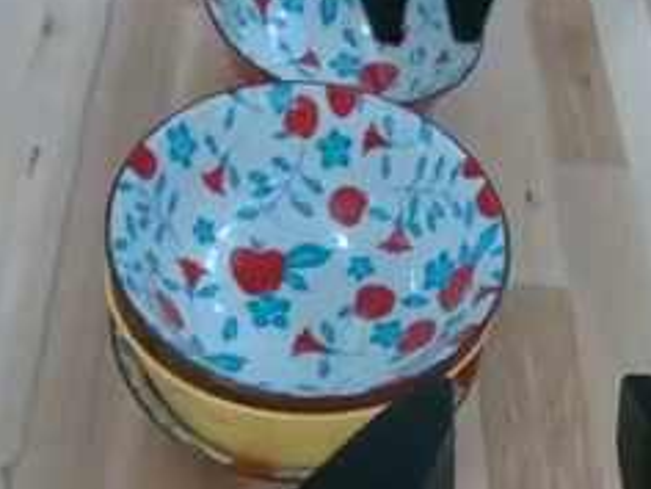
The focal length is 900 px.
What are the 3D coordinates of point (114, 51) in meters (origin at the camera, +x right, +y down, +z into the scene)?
(-0.094, -0.088, 0.429)

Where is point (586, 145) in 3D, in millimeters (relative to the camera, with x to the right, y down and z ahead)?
(132, -50, 438)

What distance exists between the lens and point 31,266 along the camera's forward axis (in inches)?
14.08

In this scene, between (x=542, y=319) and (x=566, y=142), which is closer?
(x=542, y=319)

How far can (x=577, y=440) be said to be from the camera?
342 mm

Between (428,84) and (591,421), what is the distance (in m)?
0.167

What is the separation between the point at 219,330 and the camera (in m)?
0.295

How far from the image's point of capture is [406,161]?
0.310m

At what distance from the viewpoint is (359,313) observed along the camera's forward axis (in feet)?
1.013

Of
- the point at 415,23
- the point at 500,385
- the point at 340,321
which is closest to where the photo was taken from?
the point at 340,321

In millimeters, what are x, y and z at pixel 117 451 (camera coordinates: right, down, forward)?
(-70, 71, 319)

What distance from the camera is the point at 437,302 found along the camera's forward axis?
11.67 inches

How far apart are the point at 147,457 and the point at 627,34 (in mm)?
350

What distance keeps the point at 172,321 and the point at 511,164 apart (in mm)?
207

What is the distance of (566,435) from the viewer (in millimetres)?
343

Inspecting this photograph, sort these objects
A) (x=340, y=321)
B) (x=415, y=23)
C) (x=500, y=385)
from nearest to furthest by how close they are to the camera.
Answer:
(x=340, y=321)
(x=500, y=385)
(x=415, y=23)

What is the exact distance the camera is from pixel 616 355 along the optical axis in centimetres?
36.8

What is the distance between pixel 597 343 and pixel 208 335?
171 mm

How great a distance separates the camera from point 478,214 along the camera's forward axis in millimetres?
288

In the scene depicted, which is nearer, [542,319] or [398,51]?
[542,319]

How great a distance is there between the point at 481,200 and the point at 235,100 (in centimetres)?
8.7

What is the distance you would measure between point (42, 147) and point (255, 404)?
197mm
